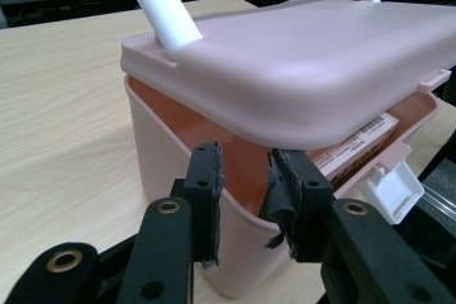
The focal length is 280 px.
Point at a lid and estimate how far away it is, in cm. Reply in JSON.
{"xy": [297, 67], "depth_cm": 9.6}
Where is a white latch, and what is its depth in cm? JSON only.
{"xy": [392, 189], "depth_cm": 17.7}
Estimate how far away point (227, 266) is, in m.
0.175
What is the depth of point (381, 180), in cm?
17.3
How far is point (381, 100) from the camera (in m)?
0.143
